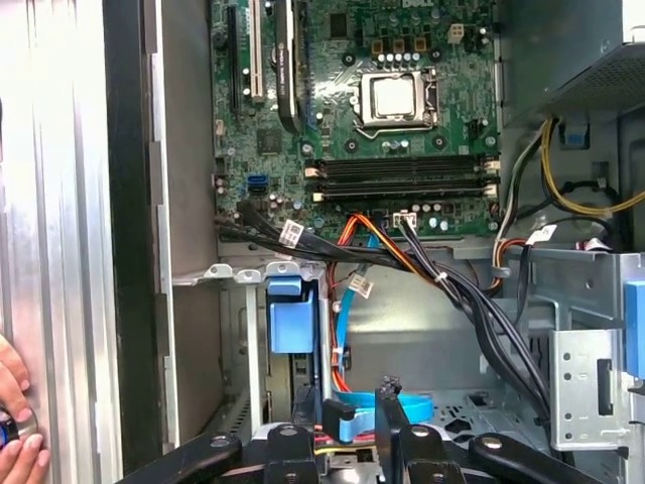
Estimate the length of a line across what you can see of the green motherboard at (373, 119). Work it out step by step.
Real size ≈ 24.5 cm
Edges: (214, 119), (496, 119)
Apparent size = 496 − 214 = 282 px
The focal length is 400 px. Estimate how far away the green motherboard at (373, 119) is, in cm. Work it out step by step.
Distance from the camera = focal length × real size / apparent size = 400 × 24.5 / 282 = 34.8 cm
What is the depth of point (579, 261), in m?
0.230
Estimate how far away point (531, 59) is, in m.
0.294
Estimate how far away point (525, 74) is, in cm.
30.4
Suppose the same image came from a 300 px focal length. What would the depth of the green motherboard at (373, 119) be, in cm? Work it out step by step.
Distance from the camera = focal length × real size / apparent size = 300 × 24.5 / 282 = 26.1 cm
